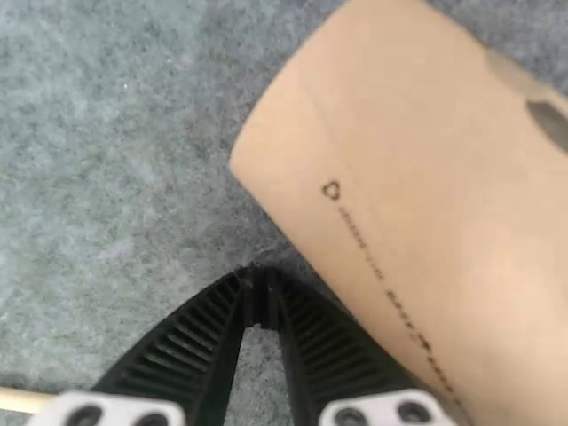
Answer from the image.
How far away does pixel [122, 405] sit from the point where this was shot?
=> 72mm, roughly.
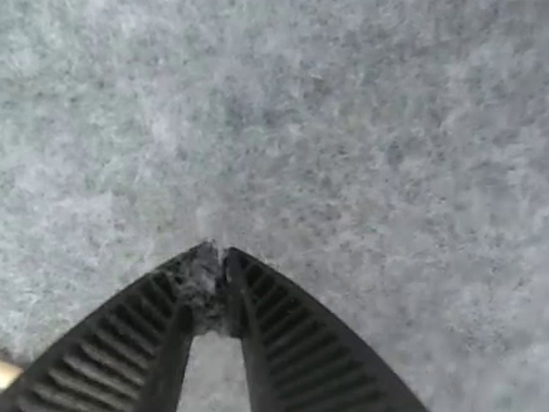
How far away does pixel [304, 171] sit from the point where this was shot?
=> 135mm, roughly.
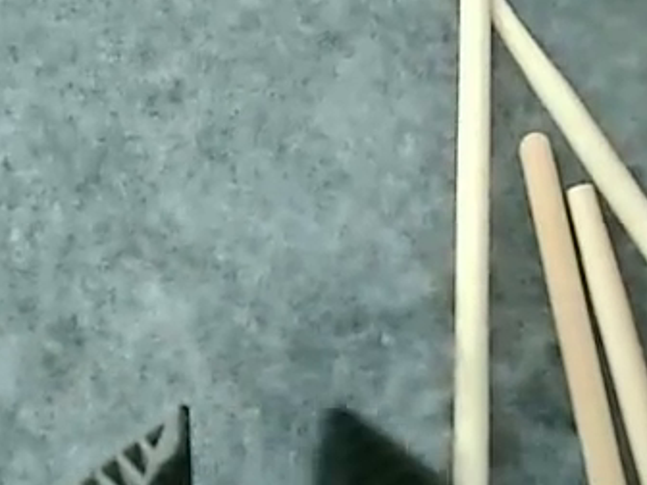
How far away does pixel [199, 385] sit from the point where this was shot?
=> 159mm, roughly.
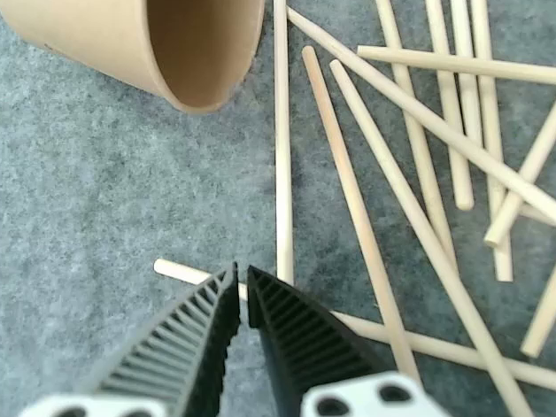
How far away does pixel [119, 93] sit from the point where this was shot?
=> 167mm, roughly.
